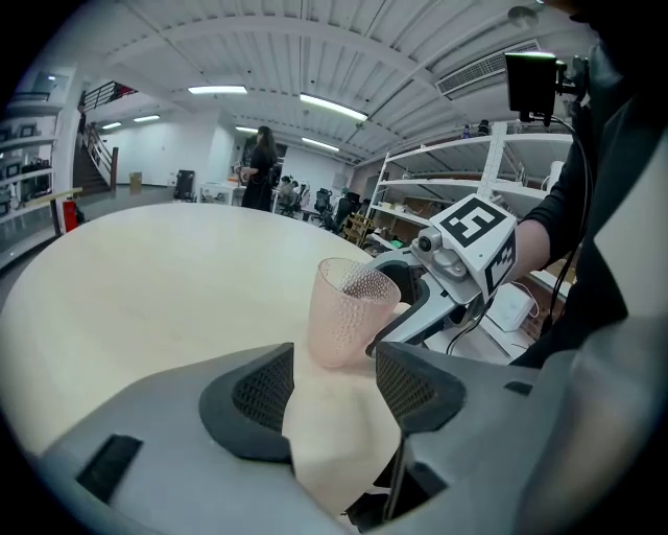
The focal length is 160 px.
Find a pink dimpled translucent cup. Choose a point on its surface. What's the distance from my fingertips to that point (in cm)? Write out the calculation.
Where the fingertips would meet: at (345, 337), depth ≈ 11.0 cm
Pink dimpled translucent cup: at (365, 310), depth ≈ 12.2 cm
Ahead = object depth − fingertip depth = 12.2 − 11.0 = 1.2 cm
Right of the fingertips ≈ 1.7 cm
Down from the fingertips ≈ -1.6 cm
Total distance = √(ahead² + right² + down²) = √(1.2² + 1.7² + (-1.6)²) = 2.6 cm
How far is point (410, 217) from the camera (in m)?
1.648
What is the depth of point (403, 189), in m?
2.325
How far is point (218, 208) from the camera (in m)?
0.629
